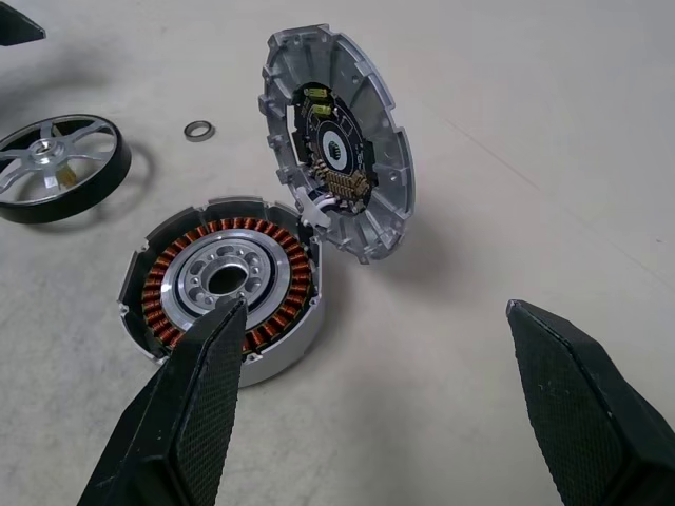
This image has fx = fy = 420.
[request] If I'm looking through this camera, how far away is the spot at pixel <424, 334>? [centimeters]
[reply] 19 centimeters
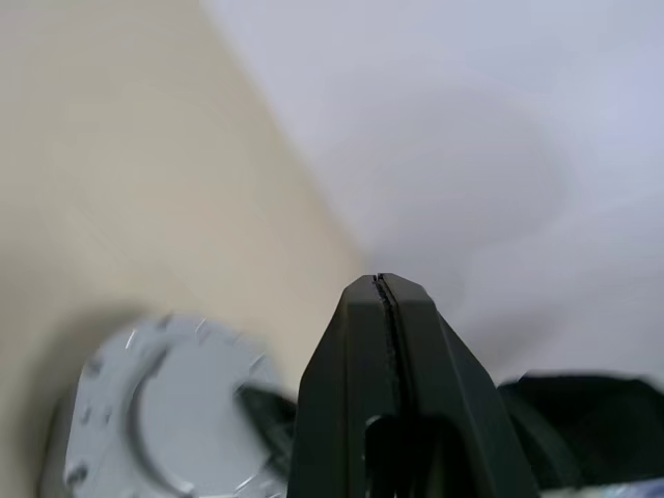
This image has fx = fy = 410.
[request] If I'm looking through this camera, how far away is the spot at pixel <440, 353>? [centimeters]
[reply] 6 centimeters
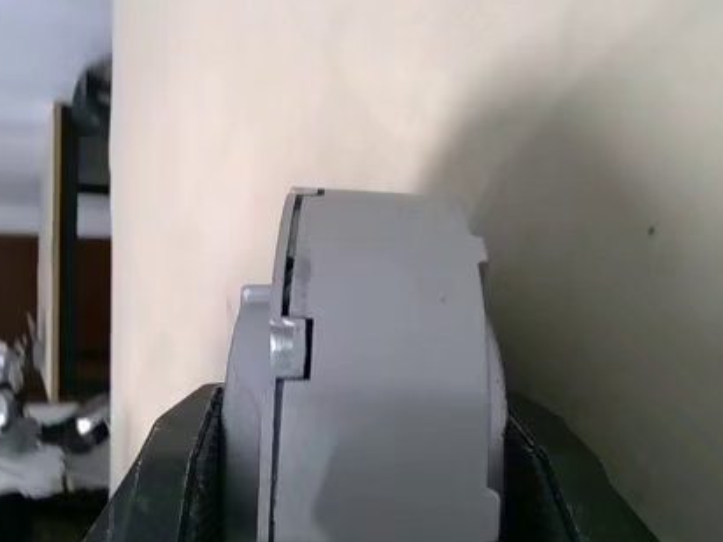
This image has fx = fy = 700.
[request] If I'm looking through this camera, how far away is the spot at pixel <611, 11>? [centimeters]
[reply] 10 centimeters
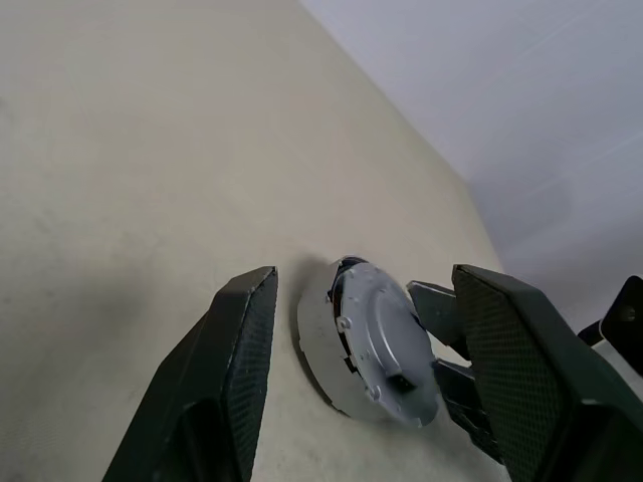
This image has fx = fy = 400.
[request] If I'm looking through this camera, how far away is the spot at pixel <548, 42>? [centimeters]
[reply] 63 centimeters
